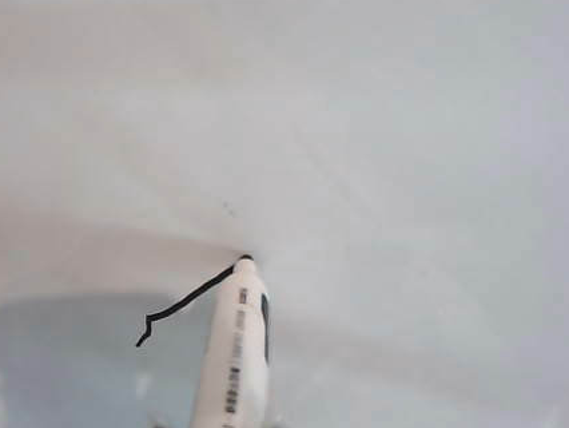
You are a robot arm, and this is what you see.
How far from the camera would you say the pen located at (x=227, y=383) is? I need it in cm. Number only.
11.7
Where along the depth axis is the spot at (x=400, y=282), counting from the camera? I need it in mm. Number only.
166
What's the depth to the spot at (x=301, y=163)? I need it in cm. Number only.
17.5
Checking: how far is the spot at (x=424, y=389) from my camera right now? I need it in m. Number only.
0.169
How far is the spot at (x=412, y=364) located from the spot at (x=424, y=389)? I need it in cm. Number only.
0.8
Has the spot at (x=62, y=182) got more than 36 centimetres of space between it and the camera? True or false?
false
